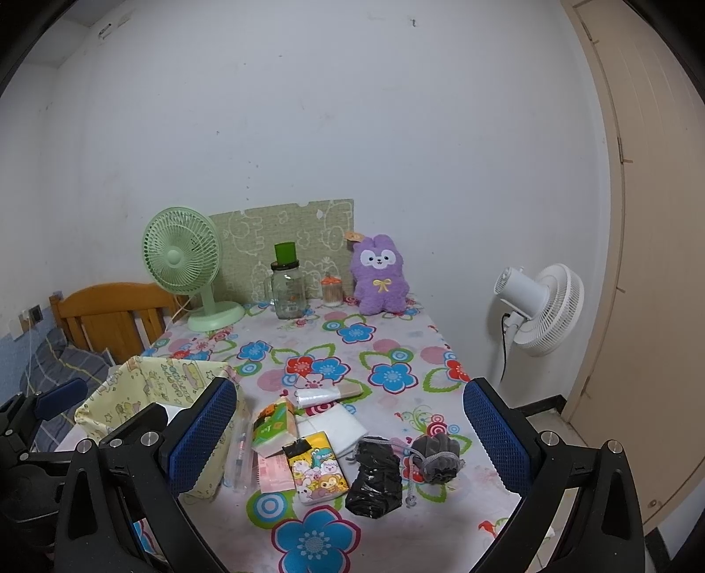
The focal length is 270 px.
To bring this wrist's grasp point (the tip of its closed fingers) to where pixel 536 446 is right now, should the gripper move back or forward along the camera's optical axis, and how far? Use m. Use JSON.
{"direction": "back", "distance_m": 0.069}

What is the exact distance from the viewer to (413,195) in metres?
0.707

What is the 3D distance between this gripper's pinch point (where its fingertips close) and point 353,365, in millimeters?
349

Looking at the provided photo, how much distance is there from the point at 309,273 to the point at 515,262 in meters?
0.673

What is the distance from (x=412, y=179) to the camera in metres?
0.691

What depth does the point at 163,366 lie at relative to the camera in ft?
1.046

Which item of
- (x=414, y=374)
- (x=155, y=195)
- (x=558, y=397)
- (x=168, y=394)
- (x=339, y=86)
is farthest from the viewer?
(x=558, y=397)

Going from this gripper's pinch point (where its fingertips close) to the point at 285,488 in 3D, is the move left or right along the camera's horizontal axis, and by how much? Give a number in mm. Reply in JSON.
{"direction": "left", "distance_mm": 71}

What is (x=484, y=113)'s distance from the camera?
60.5 centimetres

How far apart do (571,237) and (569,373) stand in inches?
27.04

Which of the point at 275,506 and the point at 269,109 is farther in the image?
the point at 269,109

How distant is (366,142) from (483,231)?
436mm

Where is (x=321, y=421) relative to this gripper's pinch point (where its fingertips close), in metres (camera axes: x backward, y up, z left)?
(-0.183, -0.112, 0.037)

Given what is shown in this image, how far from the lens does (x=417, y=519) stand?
196 millimetres

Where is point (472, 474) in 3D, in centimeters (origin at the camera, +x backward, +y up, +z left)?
(-23.6, -19.3, -13.7)

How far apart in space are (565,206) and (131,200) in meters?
1.532

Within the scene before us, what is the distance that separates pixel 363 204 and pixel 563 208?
0.733m

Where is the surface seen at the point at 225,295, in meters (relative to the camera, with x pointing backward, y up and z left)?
(-0.793, 0.020, 0.393)

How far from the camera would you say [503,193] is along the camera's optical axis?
700 millimetres

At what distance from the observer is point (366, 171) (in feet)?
2.238

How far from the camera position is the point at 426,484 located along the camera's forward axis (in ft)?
0.774

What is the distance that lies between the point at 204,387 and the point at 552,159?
1.135 m

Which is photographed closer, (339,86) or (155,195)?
(339,86)

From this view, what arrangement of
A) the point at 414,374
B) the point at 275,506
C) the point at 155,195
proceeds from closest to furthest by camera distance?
the point at 275,506, the point at 414,374, the point at 155,195

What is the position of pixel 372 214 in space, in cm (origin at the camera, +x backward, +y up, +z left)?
(-72.7, 24.4, -6.2)

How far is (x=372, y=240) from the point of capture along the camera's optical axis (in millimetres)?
727

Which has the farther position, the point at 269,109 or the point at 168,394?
the point at 269,109
